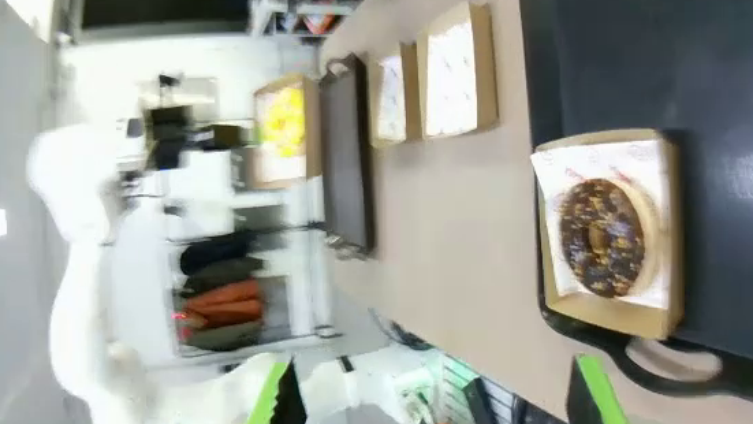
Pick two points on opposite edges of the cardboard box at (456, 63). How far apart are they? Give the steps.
True size ≈ 15.1 cm
Opposite edges: (453, 9), (461, 135)
Size in the image = √((461 − 453)² + (135 − 9)²) = 126 px
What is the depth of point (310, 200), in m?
4.42
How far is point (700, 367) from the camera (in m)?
0.32
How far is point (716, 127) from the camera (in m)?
0.29
